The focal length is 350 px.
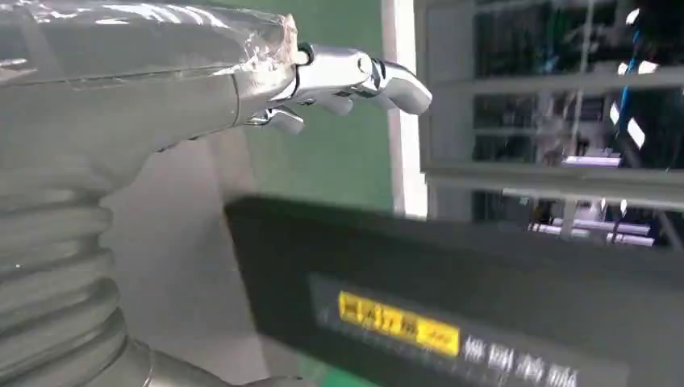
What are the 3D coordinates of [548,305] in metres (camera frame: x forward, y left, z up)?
(0.193, -0.113, -0.063)

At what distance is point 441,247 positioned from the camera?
0.712ft

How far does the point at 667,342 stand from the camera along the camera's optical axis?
16.9 cm

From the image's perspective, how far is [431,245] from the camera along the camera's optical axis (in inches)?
8.68

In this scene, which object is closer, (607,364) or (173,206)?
(607,364)

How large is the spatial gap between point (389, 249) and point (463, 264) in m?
0.05

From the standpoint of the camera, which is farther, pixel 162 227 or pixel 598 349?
pixel 162 227

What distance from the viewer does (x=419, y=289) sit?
237 mm

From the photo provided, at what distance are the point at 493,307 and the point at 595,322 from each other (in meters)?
0.05

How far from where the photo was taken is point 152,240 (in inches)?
10.66

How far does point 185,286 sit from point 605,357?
0.30 metres

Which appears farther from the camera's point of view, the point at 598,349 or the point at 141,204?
the point at 141,204

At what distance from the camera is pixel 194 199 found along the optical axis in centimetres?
30.0

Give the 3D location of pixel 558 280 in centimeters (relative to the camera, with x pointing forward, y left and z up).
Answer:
(18.6, -11.4, -4.7)

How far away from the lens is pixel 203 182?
12.04 inches

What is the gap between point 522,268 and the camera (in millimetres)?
194

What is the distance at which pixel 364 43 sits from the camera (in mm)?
570

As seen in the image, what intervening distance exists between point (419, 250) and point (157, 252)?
0.20 metres

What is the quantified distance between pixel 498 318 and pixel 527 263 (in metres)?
0.04

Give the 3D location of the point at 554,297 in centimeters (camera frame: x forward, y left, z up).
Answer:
(19.0, -11.5, -5.7)

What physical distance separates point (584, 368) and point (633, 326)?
4.0 centimetres
